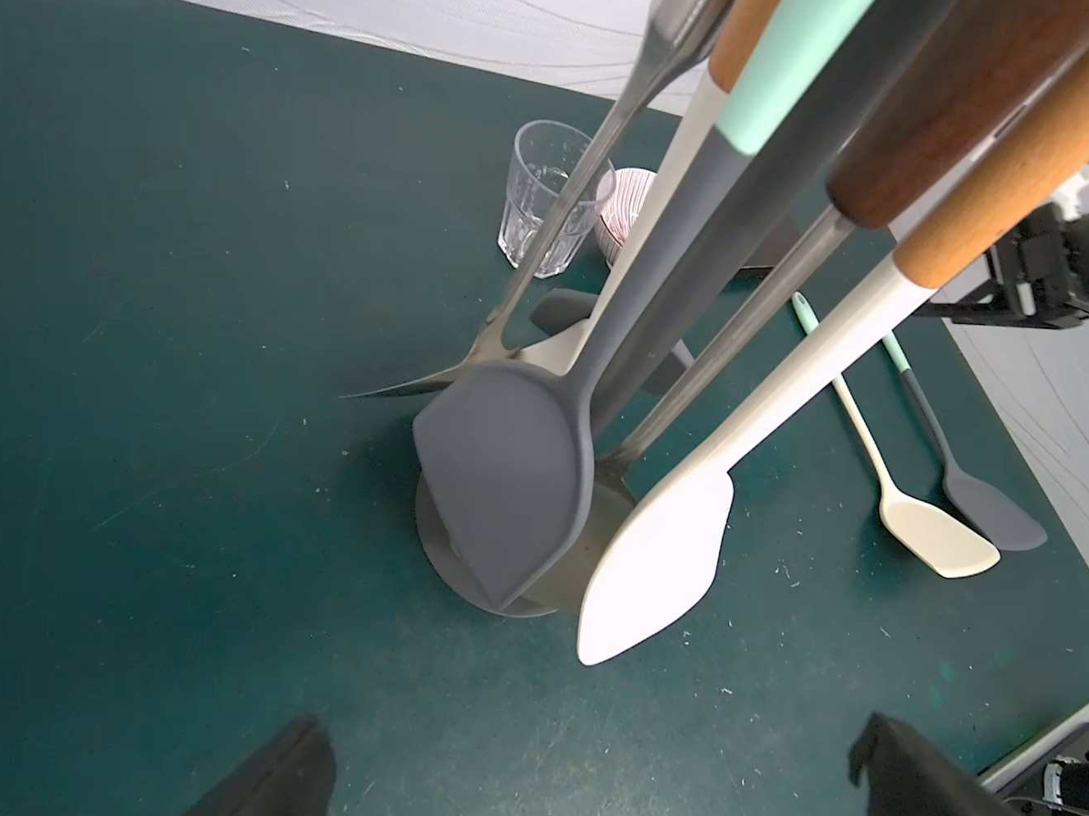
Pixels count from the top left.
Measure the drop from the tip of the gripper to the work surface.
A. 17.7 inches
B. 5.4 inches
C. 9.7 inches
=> C.
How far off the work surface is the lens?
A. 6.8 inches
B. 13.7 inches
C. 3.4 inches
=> B.
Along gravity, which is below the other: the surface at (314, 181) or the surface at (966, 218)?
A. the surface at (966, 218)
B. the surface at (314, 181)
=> B.
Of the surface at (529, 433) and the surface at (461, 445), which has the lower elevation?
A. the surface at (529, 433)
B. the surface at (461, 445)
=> B.
